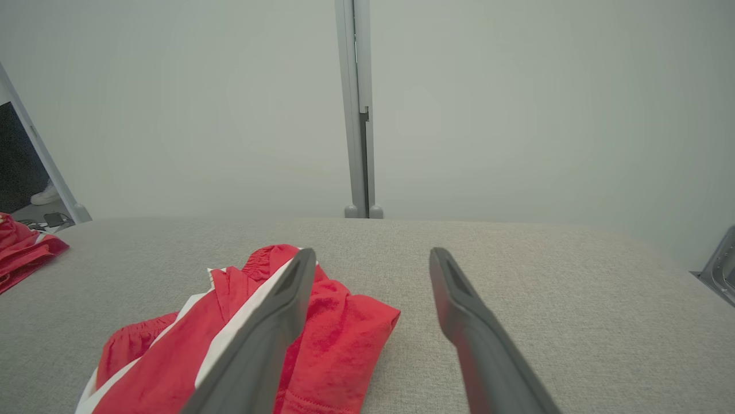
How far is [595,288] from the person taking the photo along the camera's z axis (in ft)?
1.021

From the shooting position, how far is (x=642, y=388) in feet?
0.695

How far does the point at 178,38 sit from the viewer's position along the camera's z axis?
0.650 m

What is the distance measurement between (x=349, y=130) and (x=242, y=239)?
416 millimetres

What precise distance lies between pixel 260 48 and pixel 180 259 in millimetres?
523

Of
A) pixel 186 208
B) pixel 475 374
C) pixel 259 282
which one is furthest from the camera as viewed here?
pixel 186 208

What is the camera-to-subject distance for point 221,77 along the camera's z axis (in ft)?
2.252

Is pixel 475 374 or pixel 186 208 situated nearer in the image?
pixel 475 374

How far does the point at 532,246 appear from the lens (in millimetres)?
391

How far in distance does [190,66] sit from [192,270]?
0.591 metres

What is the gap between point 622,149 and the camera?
64.3 centimetres

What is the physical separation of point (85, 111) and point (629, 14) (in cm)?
133.3

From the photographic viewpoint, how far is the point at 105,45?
67.3 cm

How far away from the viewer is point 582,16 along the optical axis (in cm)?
53.1

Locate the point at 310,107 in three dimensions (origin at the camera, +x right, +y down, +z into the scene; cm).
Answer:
(-14.0, -30.2, 69.7)

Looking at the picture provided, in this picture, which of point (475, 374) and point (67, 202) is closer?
point (475, 374)

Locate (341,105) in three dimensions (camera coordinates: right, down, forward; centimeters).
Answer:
(-6.1, -30.2, 68.5)

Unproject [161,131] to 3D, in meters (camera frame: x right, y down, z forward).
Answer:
(-0.572, -0.276, 0.776)

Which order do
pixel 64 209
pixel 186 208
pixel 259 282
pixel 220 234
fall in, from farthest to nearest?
pixel 64 209 → pixel 186 208 → pixel 220 234 → pixel 259 282

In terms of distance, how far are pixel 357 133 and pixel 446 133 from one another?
0.718ft

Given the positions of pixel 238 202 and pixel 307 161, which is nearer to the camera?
pixel 307 161

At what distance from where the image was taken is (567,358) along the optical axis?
0.238 meters

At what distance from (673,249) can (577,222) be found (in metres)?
0.288
